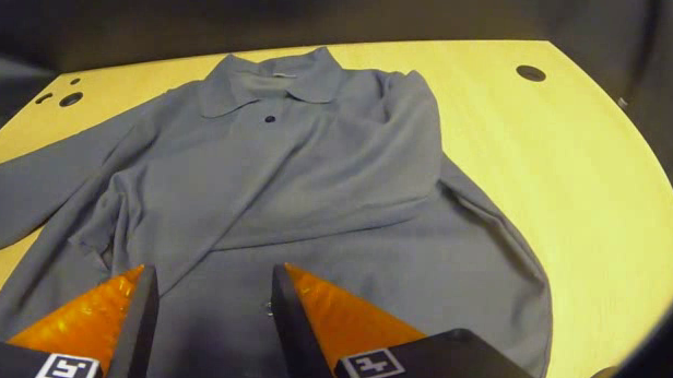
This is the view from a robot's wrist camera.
is the camera less than 30 cm away from the grey shirt at <294, 178> Answer: No.
Say whether the point at <166, 197> sits closer to the lens than the point at <255, 374> does. Answer: No.
How far does the point at <223, 73> lie from the point of view of this shot in centimetres? Answer: Somewhere near 52.2 cm.
Find the distance between the point at <393, 45> and the camera. (in centimetres) Answer: That's 62.8 cm.
Which one is farther, camera-wise: the point at <464, 137> or the point at <233, 200>? Answer: That would be the point at <464, 137>.
